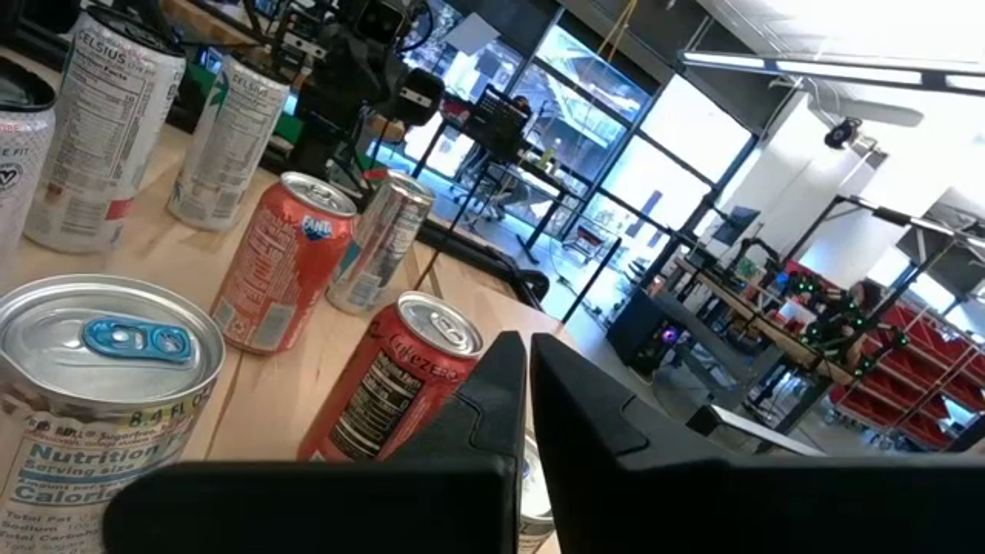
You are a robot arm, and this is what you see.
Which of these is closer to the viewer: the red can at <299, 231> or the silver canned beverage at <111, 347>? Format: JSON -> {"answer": "silver canned beverage"}
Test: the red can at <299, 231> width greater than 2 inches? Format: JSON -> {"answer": true}
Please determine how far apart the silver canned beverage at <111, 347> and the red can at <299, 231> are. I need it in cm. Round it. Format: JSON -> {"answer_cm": 16}
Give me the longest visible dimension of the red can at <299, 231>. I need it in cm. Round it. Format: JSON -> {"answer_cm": 13}
